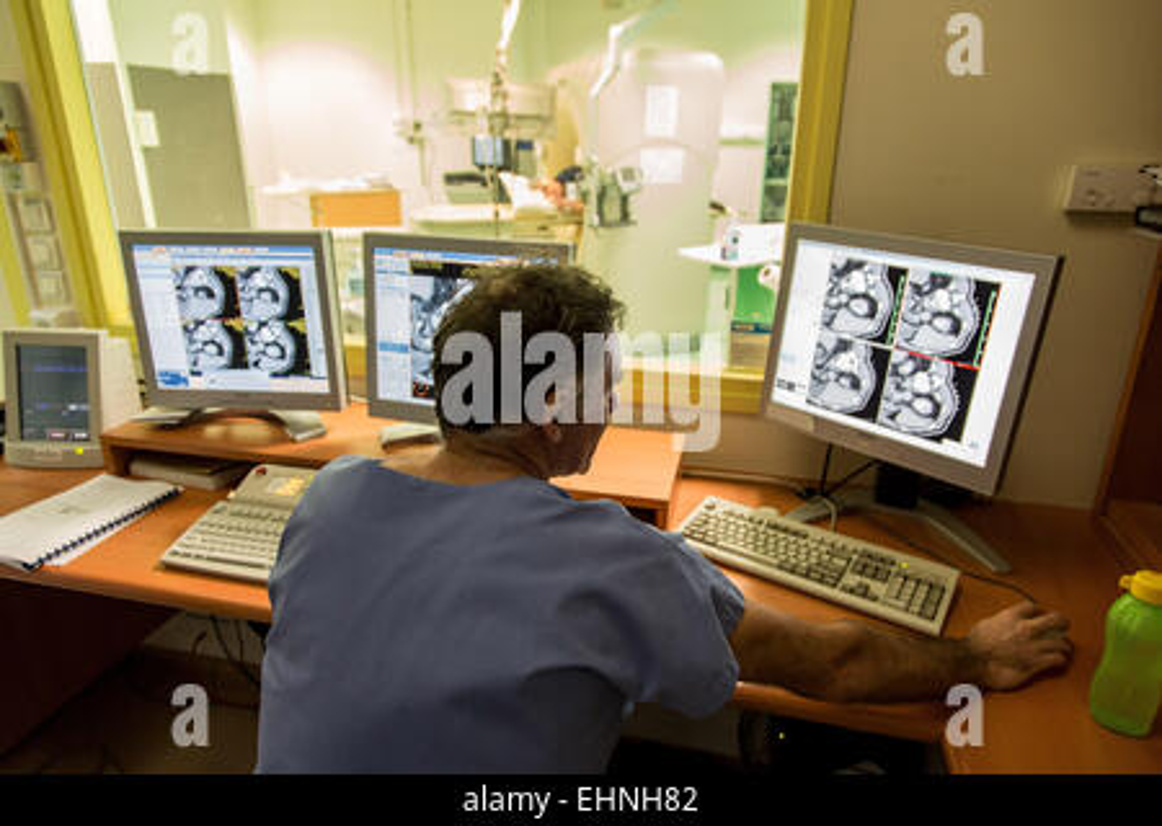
How far off is the left computer monitor at (236, 323) from whoever took this picture? 1.68 m
What's the camera's distance to the man in blue scrubs? 0.90 m
What distance separates the computer monitor at (907, 349) from the camera? 1.41 m
Which is further off, the spot at pixel (1147, 703) or the monitor stand at (907, 504)? The monitor stand at (907, 504)
Say which is more distant from the camera: the computer keyboard at (825, 564) or the spot at pixel (404, 674). The computer keyboard at (825, 564)
